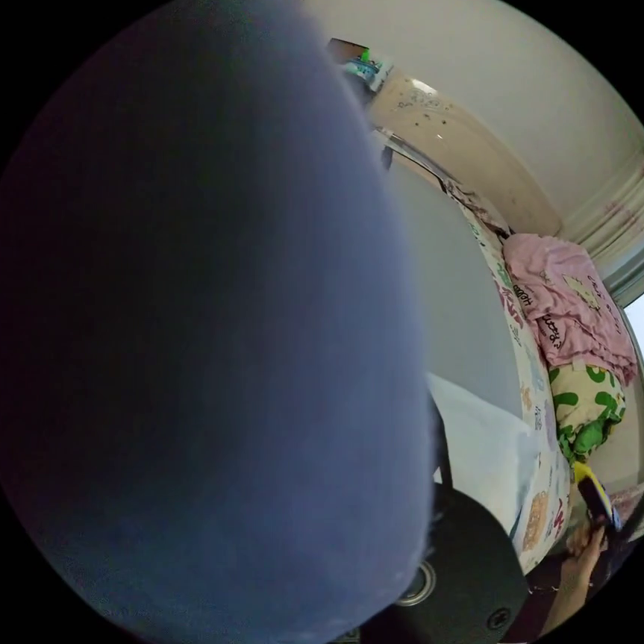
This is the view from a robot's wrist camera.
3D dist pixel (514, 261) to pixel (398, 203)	95.9 cm
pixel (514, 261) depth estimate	88.4 cm
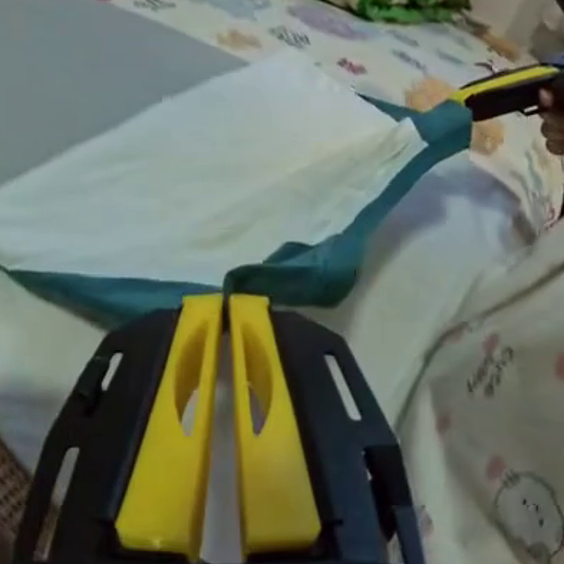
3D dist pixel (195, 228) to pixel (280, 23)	64.1 cm
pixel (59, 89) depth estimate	46.6 cm
